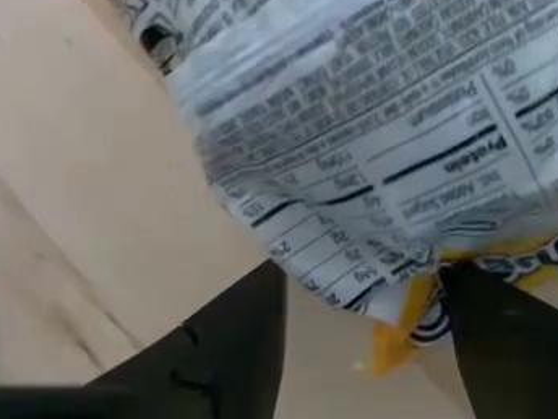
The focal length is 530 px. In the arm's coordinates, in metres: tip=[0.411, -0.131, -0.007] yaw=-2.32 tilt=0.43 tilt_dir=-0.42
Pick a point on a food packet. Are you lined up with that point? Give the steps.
Food packet: pixel (471, 72)
Spot straight below the gripper: (372, 284)
Offset right in the image: about 0.015 m
Offset up in the image: about 0.031 m
Image right, in the arm's axes = (cos(yaw), sin(yaw)) = (cos(-2.32), sin(-2.32)) = (-0.681, -0.732)
Image up, in the arm's axes = (-sin(yaw), cos(yaw)) = (0.732, -0.681)
Move = offset right * image right + offset up * image up = 0.015 * (-0.681, -0.732) + 0.031 * (0.732, -0.681) = (0.012, -0.032) m
New position = tip + move = (0.411, -0.131) + (0.012, -0.032) = (0.423, -0.163) m
Length of the move = sqrt(0.012^2 + (-0.032)^2) = 0.034 m
Lined up (within 0.02 m)? 0.034 >= 0.02, so no
